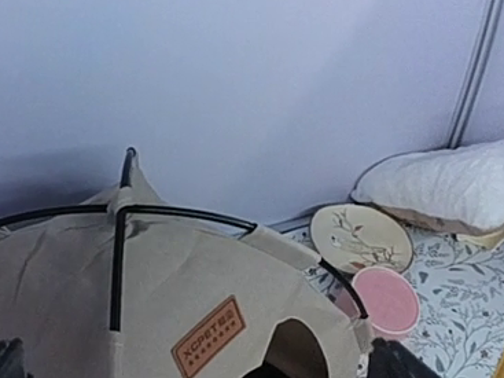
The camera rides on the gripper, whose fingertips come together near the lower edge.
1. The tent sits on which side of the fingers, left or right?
left
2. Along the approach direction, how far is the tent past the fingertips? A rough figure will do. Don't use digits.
five inches
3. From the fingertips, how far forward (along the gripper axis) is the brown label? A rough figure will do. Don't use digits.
six inches
